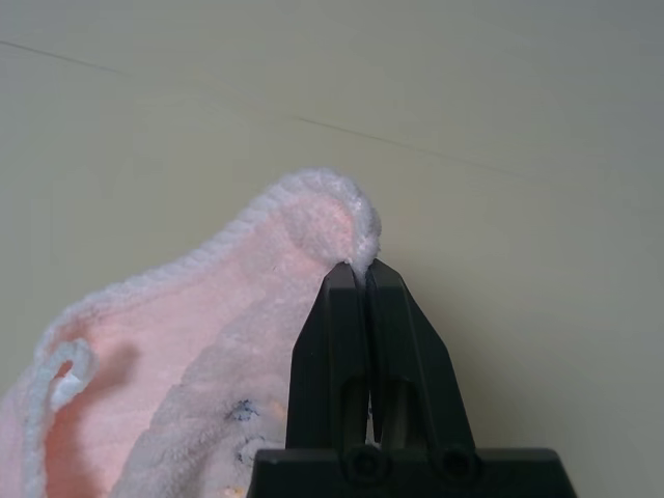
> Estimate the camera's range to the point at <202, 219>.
0.29 m
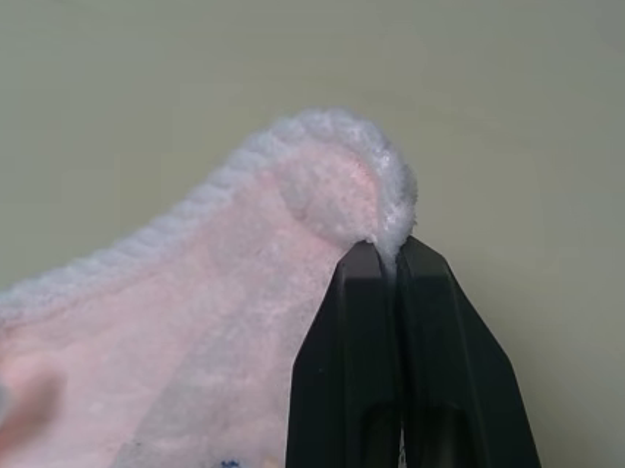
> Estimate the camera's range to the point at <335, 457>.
0.08 m
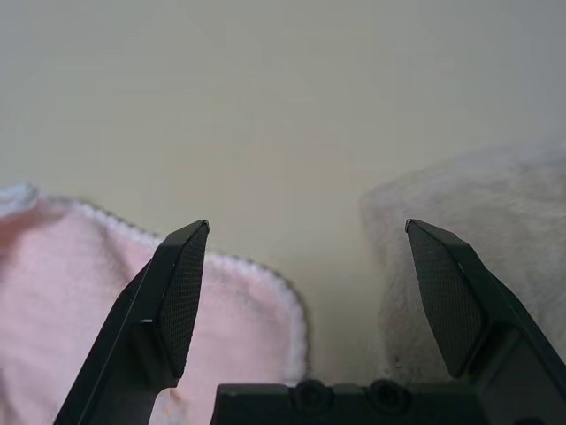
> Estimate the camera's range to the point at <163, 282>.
0.09 m
